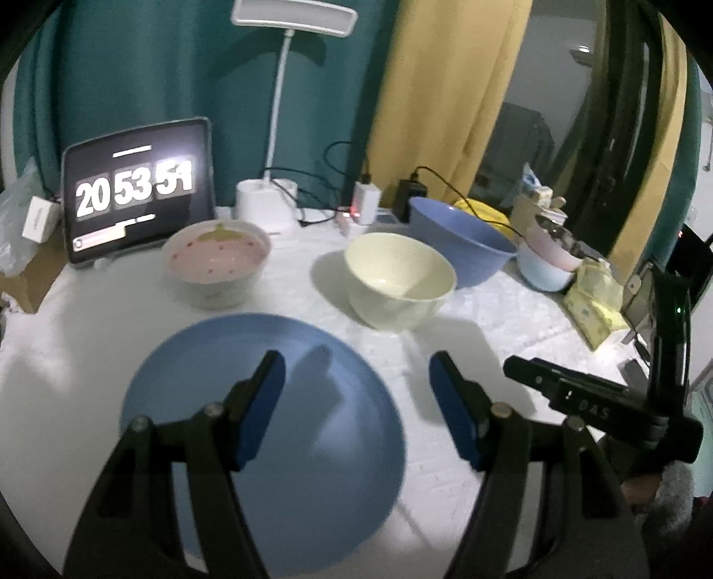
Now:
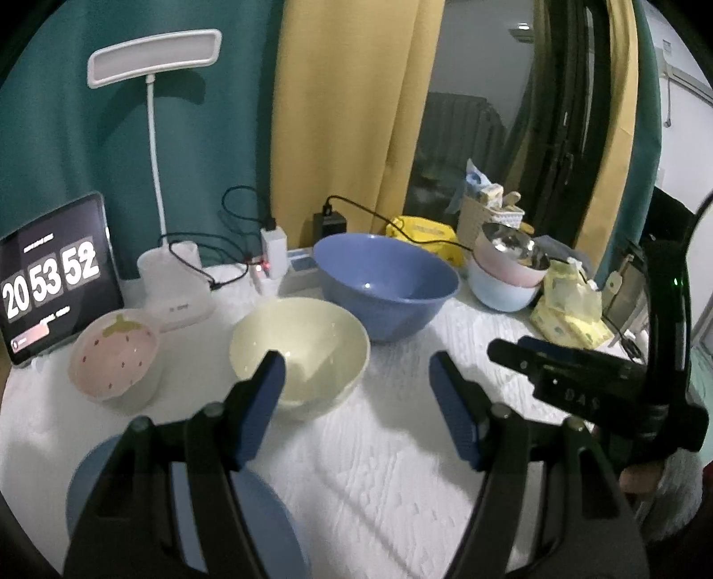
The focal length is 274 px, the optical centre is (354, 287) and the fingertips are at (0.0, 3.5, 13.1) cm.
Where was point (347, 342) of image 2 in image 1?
[432, 277]
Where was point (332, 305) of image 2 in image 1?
[424, 245]
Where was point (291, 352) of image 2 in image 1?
[378, 280]
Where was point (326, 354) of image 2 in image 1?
[409, 285]
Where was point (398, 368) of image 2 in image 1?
[461, 311]
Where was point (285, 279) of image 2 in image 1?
[370, 227]
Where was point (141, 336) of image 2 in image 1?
[239, 246]
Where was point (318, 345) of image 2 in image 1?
[404, 276]
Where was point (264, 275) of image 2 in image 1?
[352, 220]
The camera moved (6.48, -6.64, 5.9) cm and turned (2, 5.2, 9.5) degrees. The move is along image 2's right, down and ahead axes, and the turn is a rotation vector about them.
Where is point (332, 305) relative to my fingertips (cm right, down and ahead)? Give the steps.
Same point in image 1: (424, 245)
Lens distortion: small
Corrected for the turn = (424, 245) rotated by (-2, -5.2, -9.5) degrees = (391, 247)
Shift in x = 391 - 332 = 59 px
Pixels from centre = 391 - 354 = 37 px
Depth = (focal length * move right - pixels from centre * move ahead) / shift = (274 * 6.48 - 37 * 5.9) / 59 = (1775.52 - 218.3) / 59 = 1557.22 / 59 = 26.4 cm
Right of the camera = (x - centre x) * depth / focal length = (332 - 354) * 26.4 / 274 = -2.1 cm
Down from the camera = (y - centre y) * depth / focal length = (305 - 287) * 26.4 / 274 = 1.7 cm
From the fingertips = (right, down, depth) - fingertips = (-2.1, 1.7, 26.4) - (0.0, 3.5, 13.1) = (-2.1, -1.8, 13.3) cm
Between the fingers? no
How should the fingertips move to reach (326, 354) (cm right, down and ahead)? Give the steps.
Same point in image 1: (409, 285)
Lens distortion: small
Corrected for the turn = (409, 285) rotated by (-2, -5.2, -9.5) degrees = (383, 288)
Shift in y = 288 - 354 = -66 px
Pixels from centre = 288 - 287 = 1 px
Depth = (focal length * move down - pixels from centre * move ahead) / shift = (274 * (-6.64) - 1 * 5.9) / (-66) = (-1819.36 - 5.9) / (-66) = -1825.26 / (-66) = 27.7 cm
Right of the camera ≈ -2.9 cm
Down from the camera ≈ 7.0 cm
From the fingertips = (right, down, depth) - fingertips = (-2.9, 7.0, 27.7) - (0.0, 3.5, 13.1) = (-2.9, 3.5, 14.6) cm
Between the fingers? no
